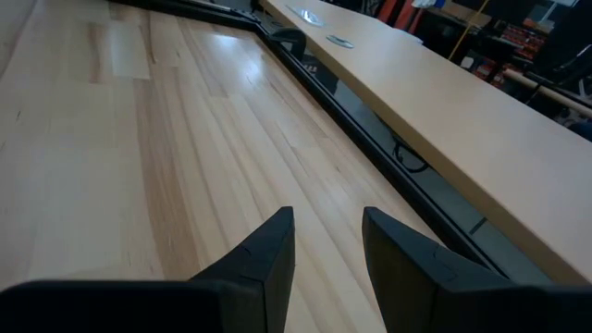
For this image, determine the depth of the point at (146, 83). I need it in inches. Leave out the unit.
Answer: 14.3
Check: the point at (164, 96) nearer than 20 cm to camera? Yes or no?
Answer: no
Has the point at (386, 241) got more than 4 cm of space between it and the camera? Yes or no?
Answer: yes
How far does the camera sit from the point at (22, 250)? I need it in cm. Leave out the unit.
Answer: 17.8
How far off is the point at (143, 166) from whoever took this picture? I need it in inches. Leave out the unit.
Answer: 10.2
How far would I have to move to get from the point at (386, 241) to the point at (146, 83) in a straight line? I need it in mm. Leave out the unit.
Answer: 370
